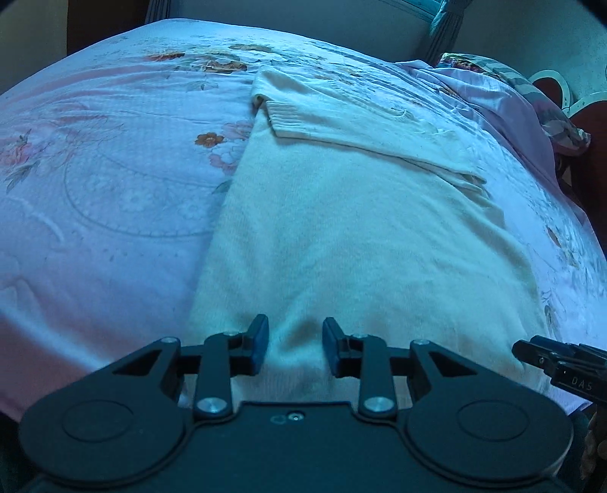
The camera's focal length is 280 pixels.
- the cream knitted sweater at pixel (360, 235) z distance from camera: 225 millimetres.
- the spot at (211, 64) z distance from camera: 447 millimetres.
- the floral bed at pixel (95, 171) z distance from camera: 203 millimetres.
